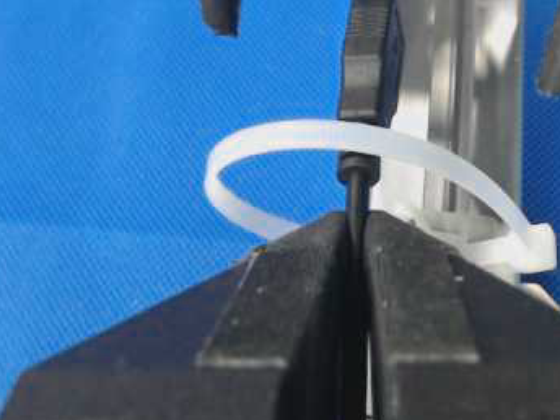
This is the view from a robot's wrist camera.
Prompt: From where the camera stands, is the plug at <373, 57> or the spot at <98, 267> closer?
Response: plug at <373, 57>

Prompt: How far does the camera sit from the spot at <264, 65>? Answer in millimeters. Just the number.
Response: 254

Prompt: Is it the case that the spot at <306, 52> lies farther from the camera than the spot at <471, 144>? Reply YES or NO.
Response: YES.

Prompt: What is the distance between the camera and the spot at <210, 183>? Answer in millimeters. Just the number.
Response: 173

